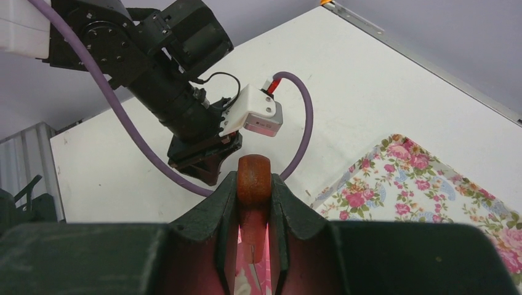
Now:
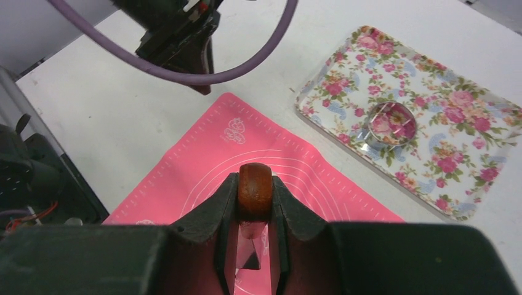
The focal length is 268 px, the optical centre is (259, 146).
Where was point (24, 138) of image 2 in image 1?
[33, 196]
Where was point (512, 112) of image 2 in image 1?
out of view
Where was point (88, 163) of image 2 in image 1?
hidden
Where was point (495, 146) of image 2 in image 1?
out of view
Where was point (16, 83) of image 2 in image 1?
[50, 139]
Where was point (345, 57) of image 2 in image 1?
[372, 165]
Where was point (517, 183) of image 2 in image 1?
out of view
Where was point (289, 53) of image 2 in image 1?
[311, 151]
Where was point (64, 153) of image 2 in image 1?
[64, 218]
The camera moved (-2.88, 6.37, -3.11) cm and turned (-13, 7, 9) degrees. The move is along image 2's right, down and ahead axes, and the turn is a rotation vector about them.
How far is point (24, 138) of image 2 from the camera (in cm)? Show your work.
Same point in image 1: (33, 196)
Lens distortion: small
Corrected for the turn = (33, 196) rotated by (13, -7, -9) degrees = (-13, 177)
Shift in y = 177 - 138 = 39 px
Pixels from centre = 177 - 146 = 31 px
Depth = (focal length * move down - pixels from centre * move ahead) / shift = (268 * 6.37 - 31 * (-3.11)) / 39 = (1707.16 - (-96.41)) / 39 = 1803.57 / 39 = 46.2 cm
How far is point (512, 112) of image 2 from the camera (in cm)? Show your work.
Same point in image 1: out of view, so can't triangulate
Estimated depth: about 40.3 cm
